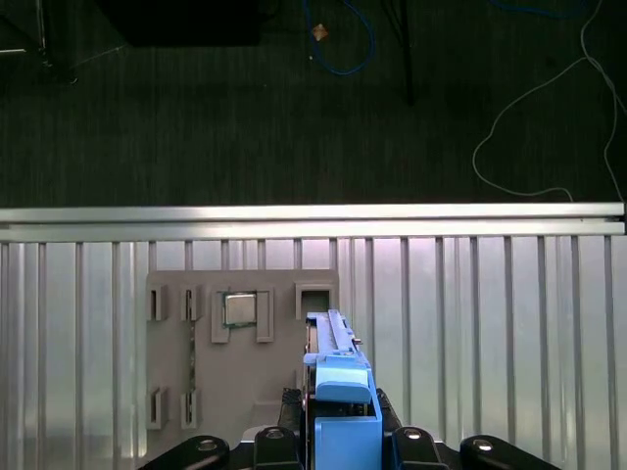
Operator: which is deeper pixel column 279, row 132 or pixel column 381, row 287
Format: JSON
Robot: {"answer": "pixel column 279, row 132"}
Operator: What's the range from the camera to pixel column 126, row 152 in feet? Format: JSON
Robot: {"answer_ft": 4.0}
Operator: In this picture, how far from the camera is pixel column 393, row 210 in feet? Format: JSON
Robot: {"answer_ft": 1.4}
